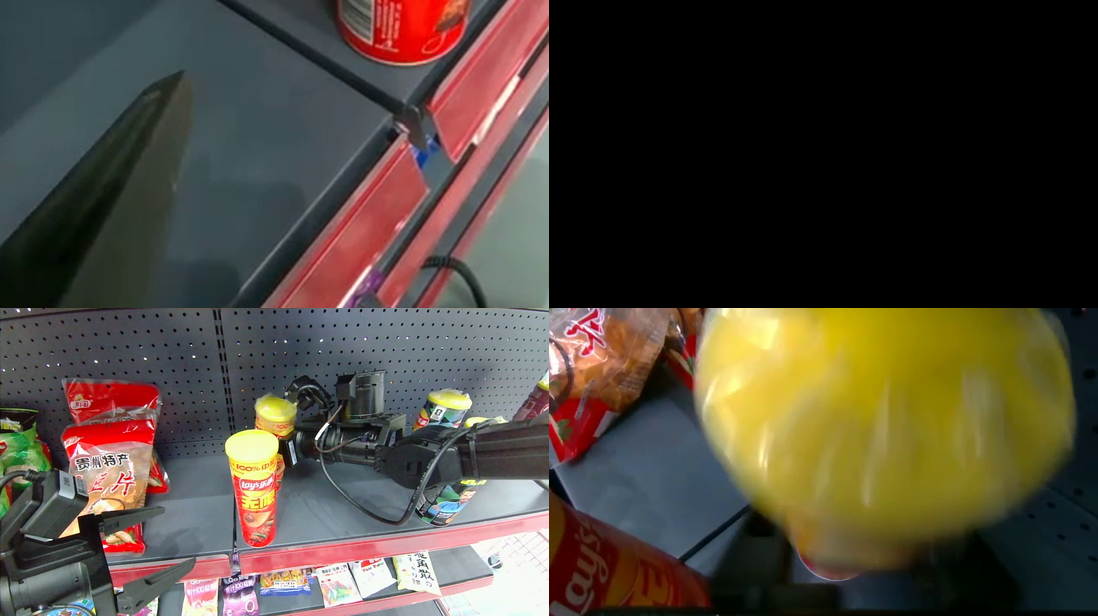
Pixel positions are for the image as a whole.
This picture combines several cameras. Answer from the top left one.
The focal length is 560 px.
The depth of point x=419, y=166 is 10.7 inches.
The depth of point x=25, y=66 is 11.5 inches.
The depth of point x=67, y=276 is 3.2 inches.
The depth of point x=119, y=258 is 3.7 inches.
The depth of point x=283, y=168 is 9.9 inches.
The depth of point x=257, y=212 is 9.6 inches.
